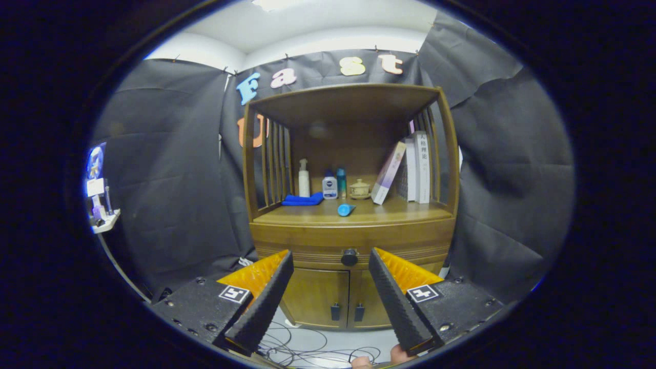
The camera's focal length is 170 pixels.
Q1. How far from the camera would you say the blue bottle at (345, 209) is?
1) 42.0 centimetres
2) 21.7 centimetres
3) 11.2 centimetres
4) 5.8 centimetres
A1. 1

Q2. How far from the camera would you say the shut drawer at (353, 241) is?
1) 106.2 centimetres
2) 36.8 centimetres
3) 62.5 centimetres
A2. 2

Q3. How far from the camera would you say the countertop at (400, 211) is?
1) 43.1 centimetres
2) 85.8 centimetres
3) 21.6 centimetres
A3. 1

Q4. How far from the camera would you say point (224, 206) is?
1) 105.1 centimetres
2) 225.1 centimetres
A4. 1

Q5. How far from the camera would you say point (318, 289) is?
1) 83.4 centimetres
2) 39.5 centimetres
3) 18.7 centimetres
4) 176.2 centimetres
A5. 2

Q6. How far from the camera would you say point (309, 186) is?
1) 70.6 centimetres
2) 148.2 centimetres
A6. 1

